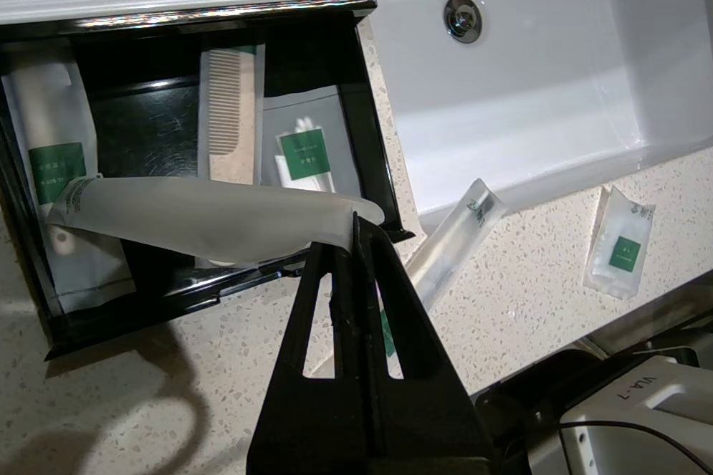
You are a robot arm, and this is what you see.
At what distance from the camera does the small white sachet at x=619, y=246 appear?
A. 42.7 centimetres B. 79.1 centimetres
A.

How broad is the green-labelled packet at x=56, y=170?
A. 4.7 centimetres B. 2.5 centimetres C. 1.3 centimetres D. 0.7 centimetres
B.

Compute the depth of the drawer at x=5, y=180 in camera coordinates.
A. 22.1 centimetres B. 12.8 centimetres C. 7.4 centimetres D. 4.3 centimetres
A.

